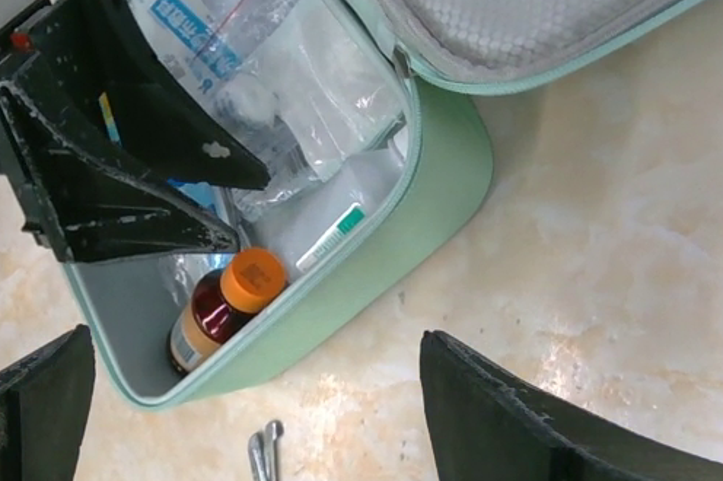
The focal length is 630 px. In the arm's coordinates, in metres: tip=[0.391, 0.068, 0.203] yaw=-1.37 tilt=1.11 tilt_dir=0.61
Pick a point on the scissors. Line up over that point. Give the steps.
Scissors: at (257, 448)
Going straight down, the gripper lands at: (508, 330)
Error right in the picture ≈ -0.154 m
Error up in the picture ≈ -0.075 m
Picture right, in the arm's axes = (cos(yaw), sin(yaw)) = (cos(-1.37), sin(-1.37)) = (0.199, -0.980)
Picture up, in the arm's axes = (-sin(yaw), cos(yaw)) = (0.980, 0.199)
Move = error right × picture right + error up × picture up = -0.154 × (0.199, -0.980) + (-0.075) × (0.980, 0.199) = (-0.104, 0.136) m
Target = tip + move = (0.391, 0.068) + (-0.104, 0.136) = (0.287, 0.204) m
Length of the move = √((-0.104)² + 0.136²) = 0.171 m
Lined up already (within 0.02 m)? 0.171 ≥ 0.02, so no
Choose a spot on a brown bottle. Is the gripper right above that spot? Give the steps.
Brown bottle: at (235, 292)
Going straight down, the gripper lands at: (508, 330)
Error right in the picture ≈ -0.111 m
Error up in the picture ≈ 0.017 m
Picture right, in the arm's axes = (cos(yaw), sin(yaw)) = (cos(-1.37), sin(-1.37)) = (0.199, -0.980)
Picture up, in the arm's axes = (-sin(yaw), cos(yaw)) = (0.980, 0.199)
Move = error right × picture right + error up × picture up = -0.111 × (0.199, -0.980) + 0.017 × (0.980, 0.199) = (-0.005, 0.112) m
Target = tip + move = (0.391, 0.068) + (-0.005, 0.112) = (0.386, 0.180) m
Length of the move = √((-0.005)² + 0.112²) = 0.112 m
Lined up (within 0.02 m)? 0.112 ≥ 0.02, so no
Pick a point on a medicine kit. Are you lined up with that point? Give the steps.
Medicine kit: at (338, 15)
Going straight down, the gripper lands at: (508, 330)
Error right in the picture ≈ -0.039 m
Error up in the picture ≈ 0.133 m
Picture right, in the arm's axes = (cos(yaw), sin(yaw)) = (cos(-1.37), sin(-1.37)) = (0.199, -0.980)
Picture up, in the arm's axes = (-sin(yaw), cos(yaw)) = (0.980, 0.199)
Move = error right × picture right + error up × picture up = -0.039 × (0.199, -0.980) + 0.133 × (0.980, 0.199) = (0.123, 0.065) m
Target = tip + move = (0.391, 0.068) + (0.123, 0.065) = (0.514, 0.133) m
Length of the move = √(0.123² + 0.065²) = 0.139 m
Lined up (within 0.02 m)? 0.139 ≥ 0.02, so no
